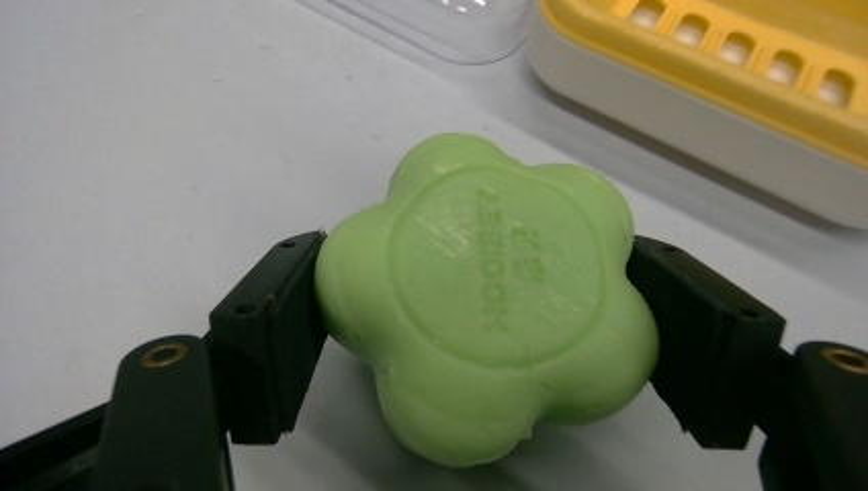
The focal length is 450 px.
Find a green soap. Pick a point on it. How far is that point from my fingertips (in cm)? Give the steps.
Where the fingertips would meet: at (468, 271), depth ~ 11.2 cm
Green soap: at (480, 299), depth ~ 7.0 cm
Forward = object depth - fingertip depth = 7.0 - 11.2 = -4.2 cm
Right of the fingertips ~ -0.1 cm
Down from the fingertips ~ 0.2 cm
Distance = sqrt(forward**2 + right**2 + down**2) = sqrt((-4.2)**2 + (-0.1)**2 + 0.2**2) = 4.2 cm
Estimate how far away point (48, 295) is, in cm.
12.1
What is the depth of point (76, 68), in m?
0.159
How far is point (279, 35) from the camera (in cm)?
17.0
